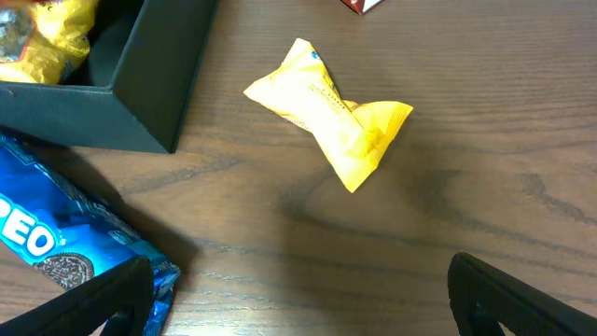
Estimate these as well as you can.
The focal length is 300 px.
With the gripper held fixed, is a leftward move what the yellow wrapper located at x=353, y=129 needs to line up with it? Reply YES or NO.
YES
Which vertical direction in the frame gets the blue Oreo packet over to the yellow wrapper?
up
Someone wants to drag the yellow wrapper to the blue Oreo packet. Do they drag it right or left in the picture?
left
